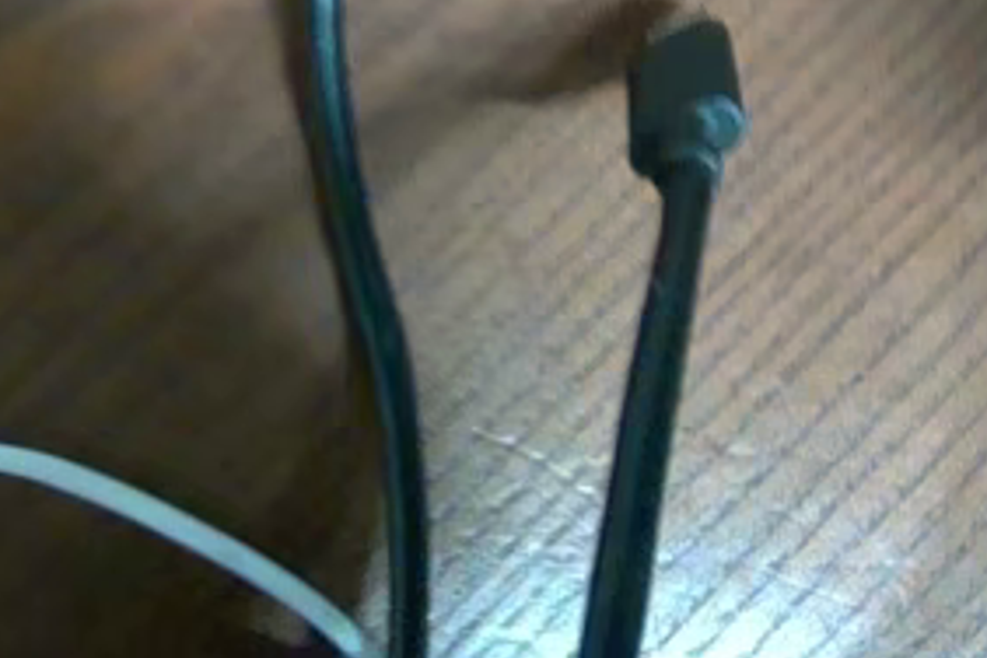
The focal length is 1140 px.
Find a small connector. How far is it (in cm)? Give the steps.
Position in the image: (684, 92)
Edge pixels: (628, 100), (740, 93)
Span in pixels = sqrt((740 - 628)^2 + (100 - 93)^2) = 112 px
Real span ≈ 1.1 cm
Depth = focal length * real span / span in pixels = 1140 * 1.1 / 112 = 11.2 cm
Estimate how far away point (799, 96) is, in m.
0.139
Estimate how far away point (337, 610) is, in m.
0.130
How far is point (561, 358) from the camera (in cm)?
13.5
